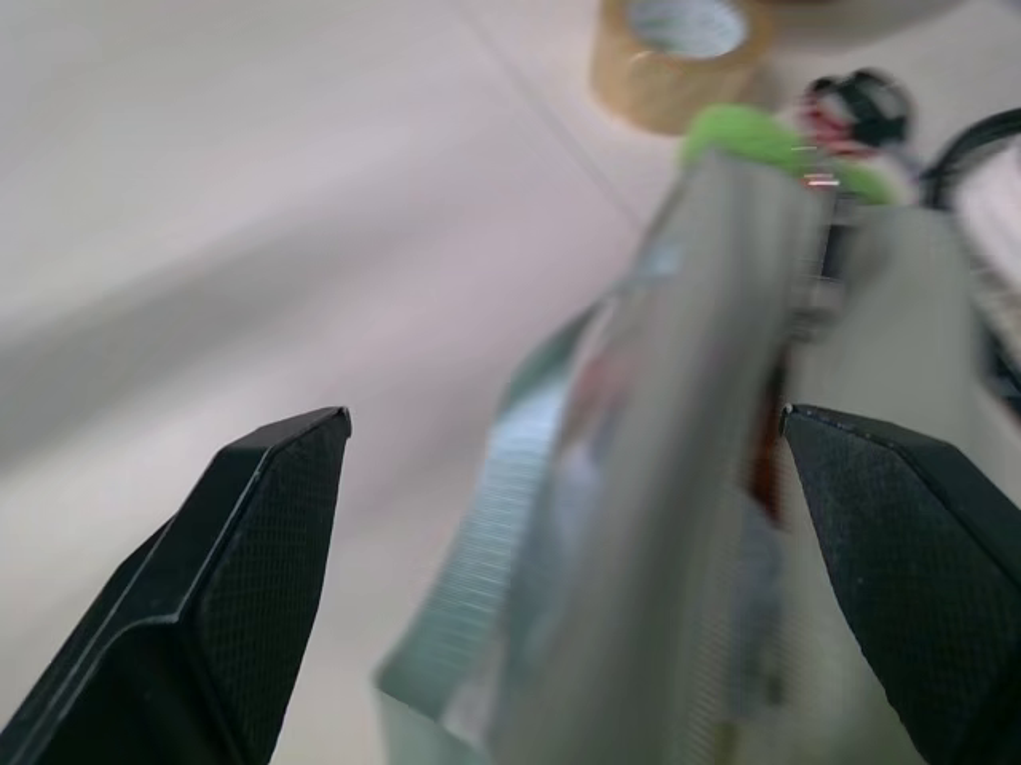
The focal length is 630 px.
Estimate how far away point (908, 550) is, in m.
0.071
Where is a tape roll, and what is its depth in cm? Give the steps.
Location: (678, 48)
Edge pixels: (592, 67), (758, 67)
Apparent size = 758 - 592 = 166 px
Physical size ≈ 9.8 cm
Distance = focal length * physical size / apparent size = 630 * 9.8 / 166 = 37.2 cm
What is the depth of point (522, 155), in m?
0.365
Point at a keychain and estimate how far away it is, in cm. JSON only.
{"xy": [859, 112], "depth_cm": 39.8}
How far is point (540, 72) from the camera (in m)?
0.399
